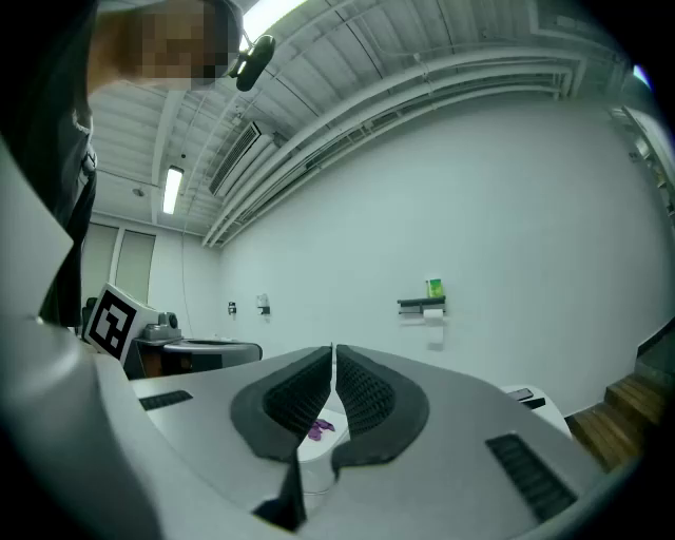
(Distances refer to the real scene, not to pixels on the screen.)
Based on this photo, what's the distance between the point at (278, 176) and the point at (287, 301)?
4.7 feet.
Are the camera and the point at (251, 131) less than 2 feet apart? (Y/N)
N.
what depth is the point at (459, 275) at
2.8 feet.
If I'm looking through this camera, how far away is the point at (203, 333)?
8.9 feet.
